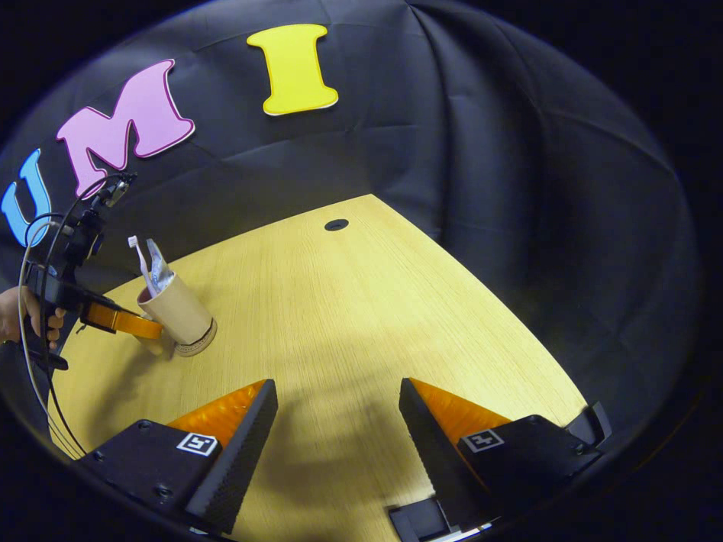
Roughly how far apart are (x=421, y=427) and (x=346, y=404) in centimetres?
13.5

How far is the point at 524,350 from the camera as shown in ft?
0.71

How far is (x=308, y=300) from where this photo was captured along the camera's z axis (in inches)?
13.60

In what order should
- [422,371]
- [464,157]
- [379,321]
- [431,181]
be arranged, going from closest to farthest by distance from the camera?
[422,371], [379,321], [464,157], [431,181]

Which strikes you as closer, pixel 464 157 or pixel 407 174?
pixel 464 157

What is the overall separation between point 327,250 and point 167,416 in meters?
0.41

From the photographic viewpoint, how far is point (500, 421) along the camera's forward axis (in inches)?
3.18

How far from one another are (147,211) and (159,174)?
0.12 m

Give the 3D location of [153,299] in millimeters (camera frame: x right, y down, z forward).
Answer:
(-262, 40, 228)

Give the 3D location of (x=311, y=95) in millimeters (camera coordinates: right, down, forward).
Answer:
(-91, -427, 387)

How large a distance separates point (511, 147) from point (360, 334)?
1.684 feet

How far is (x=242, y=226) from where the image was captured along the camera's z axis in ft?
1.87

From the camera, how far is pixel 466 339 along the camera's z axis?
0.25 metres

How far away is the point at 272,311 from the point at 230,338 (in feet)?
0.26

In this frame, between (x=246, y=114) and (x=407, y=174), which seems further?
(x=407, y=174)

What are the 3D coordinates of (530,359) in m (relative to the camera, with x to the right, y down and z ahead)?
(0.189, 0.105, 0.205)

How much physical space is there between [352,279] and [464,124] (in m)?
0.47

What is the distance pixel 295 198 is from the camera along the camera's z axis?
56.8cm

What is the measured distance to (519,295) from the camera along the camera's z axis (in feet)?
1.76

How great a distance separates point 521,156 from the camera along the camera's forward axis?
1.251 feet

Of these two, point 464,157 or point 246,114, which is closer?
point 246,114

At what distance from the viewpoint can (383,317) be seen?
0.29m

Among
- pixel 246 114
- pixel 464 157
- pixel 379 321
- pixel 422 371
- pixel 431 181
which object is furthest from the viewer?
pixel 431 181
